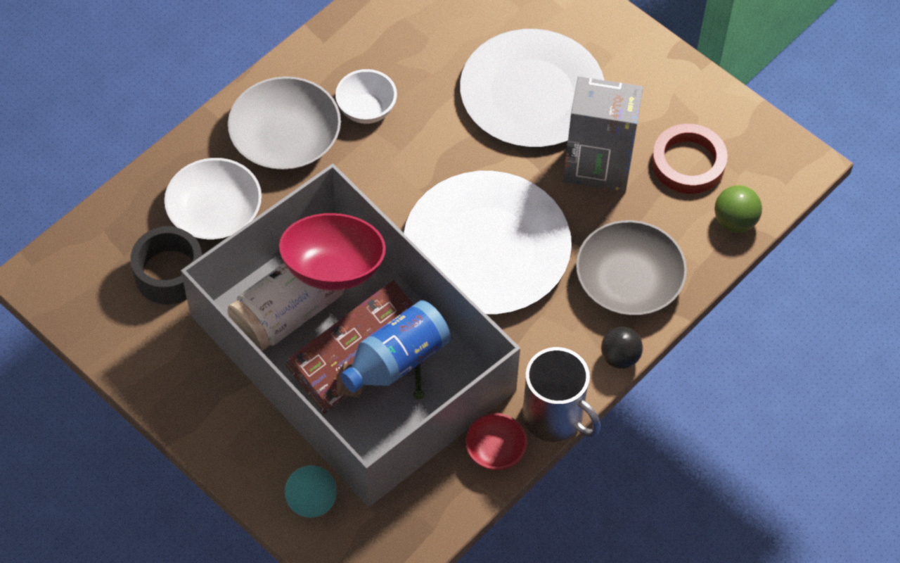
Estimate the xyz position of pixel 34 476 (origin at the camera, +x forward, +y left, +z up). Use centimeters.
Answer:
(330.0, 70.5, -33.1)

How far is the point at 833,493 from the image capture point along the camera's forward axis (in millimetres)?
3303

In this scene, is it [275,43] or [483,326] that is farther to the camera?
[275,43]

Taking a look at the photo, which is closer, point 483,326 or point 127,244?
point 483,326

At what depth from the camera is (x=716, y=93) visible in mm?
2876

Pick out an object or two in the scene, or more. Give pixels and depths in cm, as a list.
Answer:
- mug (557, 396): 261.3 cm
- bottle (397, 348): 250.6 cm

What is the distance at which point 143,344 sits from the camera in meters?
2.649

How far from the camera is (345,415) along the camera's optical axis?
259.5 cm

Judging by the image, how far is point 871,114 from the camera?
3.705 metres

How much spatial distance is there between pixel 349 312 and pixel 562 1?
2.177 feet

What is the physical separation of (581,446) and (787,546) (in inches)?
15.17

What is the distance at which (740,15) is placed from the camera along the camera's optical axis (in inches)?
136.24

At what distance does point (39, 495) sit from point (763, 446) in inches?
48.69

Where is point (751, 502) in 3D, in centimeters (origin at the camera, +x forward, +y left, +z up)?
(329.2, -51.1, -37.4)

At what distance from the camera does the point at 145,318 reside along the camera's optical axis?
8.760 feet

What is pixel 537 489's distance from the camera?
10.826ft

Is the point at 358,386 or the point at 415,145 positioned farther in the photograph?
the point at 415,145

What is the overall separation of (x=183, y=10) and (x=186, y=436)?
1.444 metres
